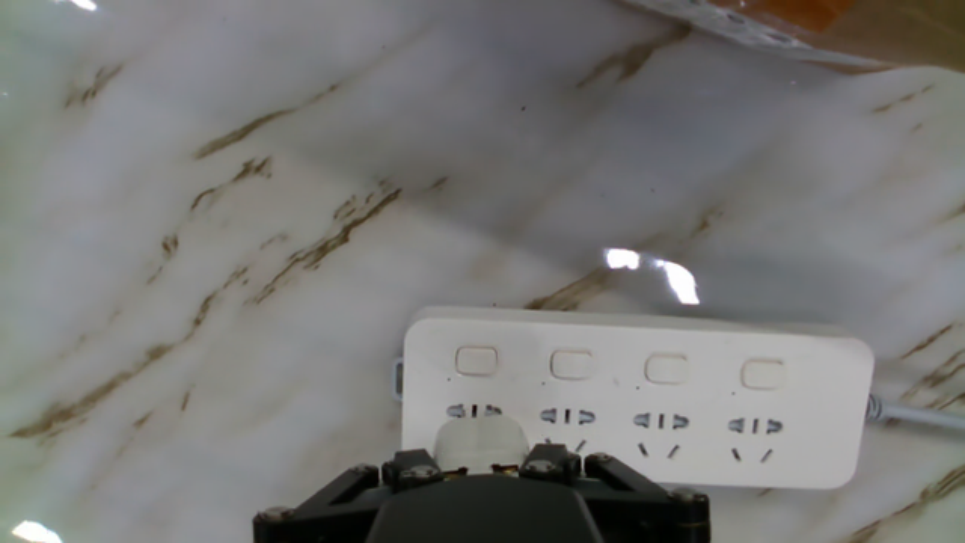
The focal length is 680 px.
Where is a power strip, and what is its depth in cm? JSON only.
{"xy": [721, 401], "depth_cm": 30.6}
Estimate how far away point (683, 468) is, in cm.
31.4
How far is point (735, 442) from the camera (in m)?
0.311
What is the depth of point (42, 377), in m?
0.336
